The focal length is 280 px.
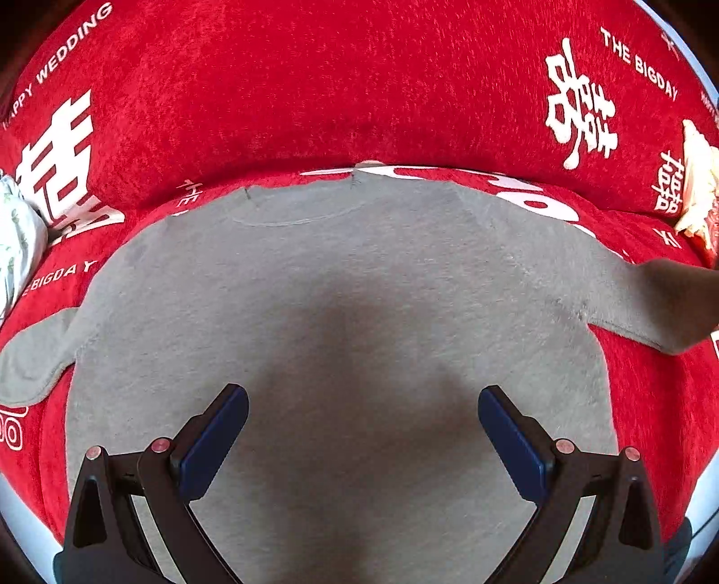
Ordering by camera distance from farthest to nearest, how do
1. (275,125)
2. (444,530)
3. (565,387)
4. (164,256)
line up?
(275,125)
(164,256)
(565,387)
(444,530)

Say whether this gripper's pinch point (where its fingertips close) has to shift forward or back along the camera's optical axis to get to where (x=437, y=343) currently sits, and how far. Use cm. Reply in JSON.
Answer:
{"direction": "forward", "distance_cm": 2.8}

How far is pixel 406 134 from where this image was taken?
26.9 cm

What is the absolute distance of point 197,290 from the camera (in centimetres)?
18.6

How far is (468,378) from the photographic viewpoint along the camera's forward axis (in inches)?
5.67

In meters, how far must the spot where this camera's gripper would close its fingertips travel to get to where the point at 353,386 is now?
0.016

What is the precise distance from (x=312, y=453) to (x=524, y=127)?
391 millimetres

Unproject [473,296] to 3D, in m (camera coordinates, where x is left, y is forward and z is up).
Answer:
(-0.075, 0.178, 0.007)

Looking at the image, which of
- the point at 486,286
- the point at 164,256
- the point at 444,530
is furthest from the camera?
the point at 164,256

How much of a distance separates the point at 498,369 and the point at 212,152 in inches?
14.06

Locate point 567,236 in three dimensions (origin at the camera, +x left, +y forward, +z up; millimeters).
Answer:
(-205, 215, 70)

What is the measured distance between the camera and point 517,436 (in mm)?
72

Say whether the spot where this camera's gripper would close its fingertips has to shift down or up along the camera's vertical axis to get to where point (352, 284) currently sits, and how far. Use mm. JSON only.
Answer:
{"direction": "up", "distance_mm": 50}

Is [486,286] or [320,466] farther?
[486,286]

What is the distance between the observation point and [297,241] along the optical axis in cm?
21.6

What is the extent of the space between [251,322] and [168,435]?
92 mm

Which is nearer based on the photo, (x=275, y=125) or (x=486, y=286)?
(x=486, y=286)

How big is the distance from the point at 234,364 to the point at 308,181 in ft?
0.764

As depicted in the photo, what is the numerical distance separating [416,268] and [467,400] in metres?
0.098

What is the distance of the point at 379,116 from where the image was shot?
0.811 feet

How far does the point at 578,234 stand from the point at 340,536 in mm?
324

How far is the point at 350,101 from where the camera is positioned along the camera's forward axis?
0.763ft

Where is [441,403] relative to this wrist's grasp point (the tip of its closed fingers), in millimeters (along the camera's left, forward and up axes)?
(-42, 6, -16)

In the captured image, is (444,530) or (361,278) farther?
(361,278)

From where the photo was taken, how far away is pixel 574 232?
22.0cm

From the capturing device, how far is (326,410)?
0.445 ft

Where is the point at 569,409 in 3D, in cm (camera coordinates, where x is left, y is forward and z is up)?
(-12.6, 12.6, -6.3)
